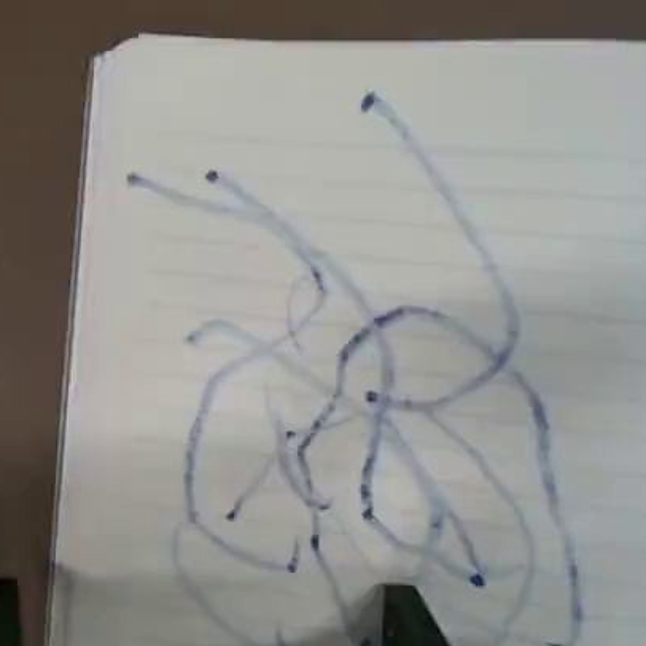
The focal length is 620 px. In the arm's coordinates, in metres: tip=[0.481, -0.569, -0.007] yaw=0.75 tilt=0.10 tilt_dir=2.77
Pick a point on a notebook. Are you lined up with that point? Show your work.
Notebook: pixel (409, 319)
Going straight down, the gripper lands at: (204, 591)
Offset right in the picture ≈ 0.048 m
Offset up in the picture ≈ 0.067 m
Picture right, in the arm's axes = (cos(yaw), sin(yaw)) = (cos(0.75), sin(0.75)) = (0.732, 0.682)
Picture up, in the arm's axes = (-sin(yaw), cos(yaw)) = (-0.682, 0.732)
Move = offset right × picture right + offset up × picture up = 0.048 × (0.732, 0.682) + 0.067 × (-0.682, 0.732) = (-0.011, 0.082) m
Goal = tip + move = (0.481, -0.569) + (-0.011, 0.082) = (0.470, -0.487) m
Distance to move = √((-0.011)² + 0.082²) = 0.083 m
Lined up (within 0.02 m)? 0.083 ≥ 0.02, so no
